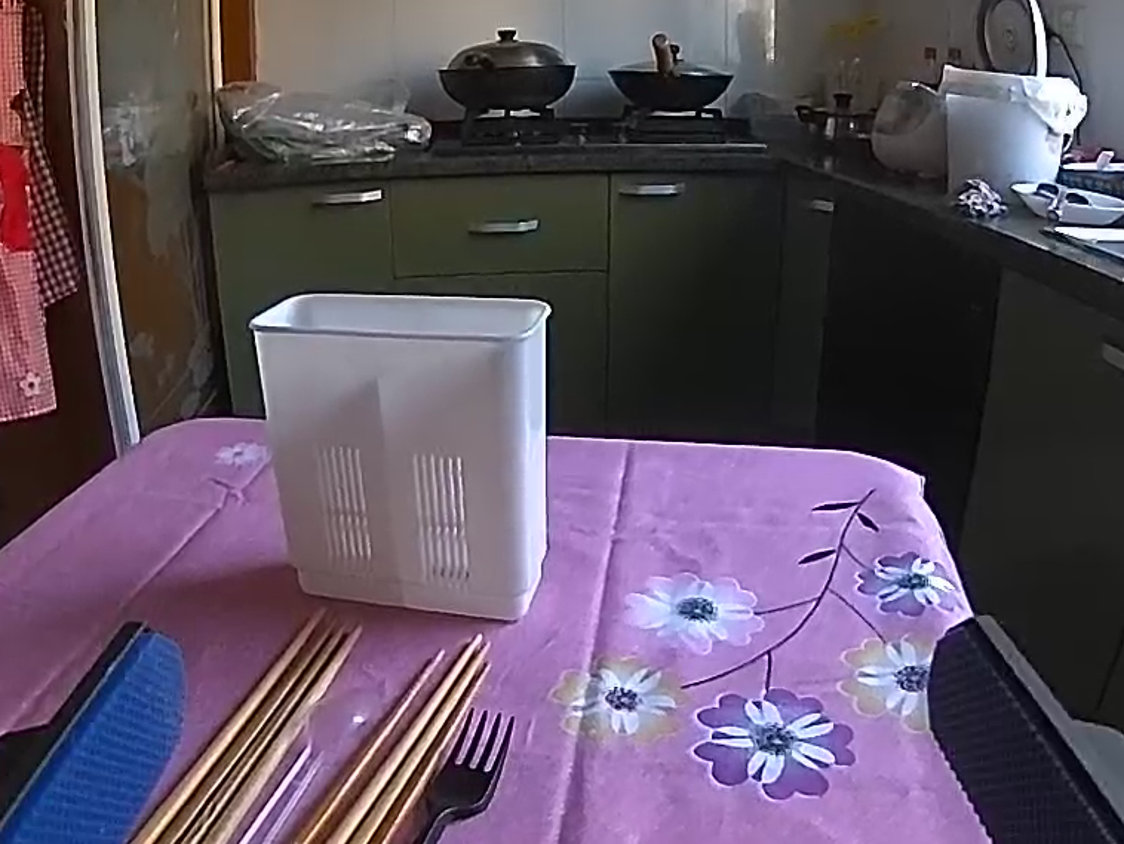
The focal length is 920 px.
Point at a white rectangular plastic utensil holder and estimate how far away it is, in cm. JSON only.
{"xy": [399, 405], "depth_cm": 43.1}
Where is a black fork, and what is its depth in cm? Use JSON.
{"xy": [464, 780], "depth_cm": 35.4}
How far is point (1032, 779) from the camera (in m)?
0.080
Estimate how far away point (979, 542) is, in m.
1.220
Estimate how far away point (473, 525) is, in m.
0.449
